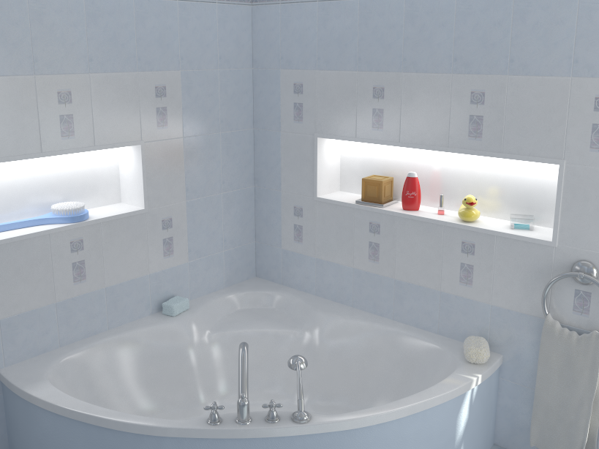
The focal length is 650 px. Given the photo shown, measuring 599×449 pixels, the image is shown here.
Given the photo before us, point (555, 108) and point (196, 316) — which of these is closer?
point (555, 108)

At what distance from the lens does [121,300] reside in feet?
10.4

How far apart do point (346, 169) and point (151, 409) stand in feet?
5.17

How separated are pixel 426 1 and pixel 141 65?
1333 mm

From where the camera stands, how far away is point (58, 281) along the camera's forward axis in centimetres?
290

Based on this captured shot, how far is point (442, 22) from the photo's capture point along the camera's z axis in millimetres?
2770

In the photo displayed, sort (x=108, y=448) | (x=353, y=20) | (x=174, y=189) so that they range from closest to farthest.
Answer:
(x=108, y=448), (x=353, y=20), (x=174, y=189)

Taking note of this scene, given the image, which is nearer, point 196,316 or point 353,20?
point 353,20

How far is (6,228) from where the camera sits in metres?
2.79

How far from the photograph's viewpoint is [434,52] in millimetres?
2823

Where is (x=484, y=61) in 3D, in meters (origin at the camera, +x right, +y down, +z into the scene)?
(0.77, -0.68, 2.68)

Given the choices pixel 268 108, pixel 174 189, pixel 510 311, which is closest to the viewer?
pixel 510 311

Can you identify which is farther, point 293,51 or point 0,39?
point 293,51

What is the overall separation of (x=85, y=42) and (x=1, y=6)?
0.38 m

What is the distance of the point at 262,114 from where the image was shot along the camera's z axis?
359 centimetres

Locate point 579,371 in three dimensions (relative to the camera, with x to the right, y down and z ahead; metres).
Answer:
(1.12, 0.58, 2.61)

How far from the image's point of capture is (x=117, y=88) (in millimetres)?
2951

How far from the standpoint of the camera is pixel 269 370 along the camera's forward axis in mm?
3353

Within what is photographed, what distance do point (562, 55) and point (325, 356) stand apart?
176 cm

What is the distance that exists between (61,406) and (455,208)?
6.35ft

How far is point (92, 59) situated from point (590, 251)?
2.24m

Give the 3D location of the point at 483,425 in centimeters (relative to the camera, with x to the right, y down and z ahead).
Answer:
(80, 88, 286)

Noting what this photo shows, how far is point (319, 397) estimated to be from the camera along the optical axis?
3.25 metres
